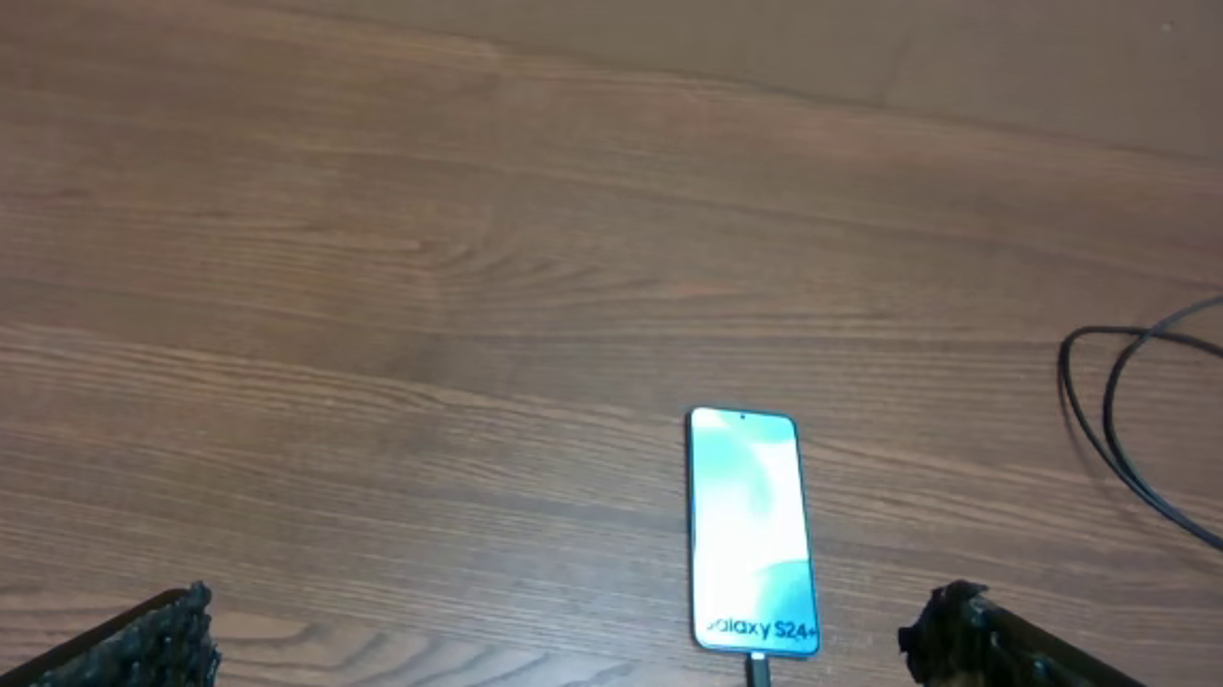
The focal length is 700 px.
The phone at (750, 525) measures 7 cm across.
Measured along its longest side, the phone at (750, 525) is about 15 cm.
The phone at (750, 525) sits 44 cm from the camera.
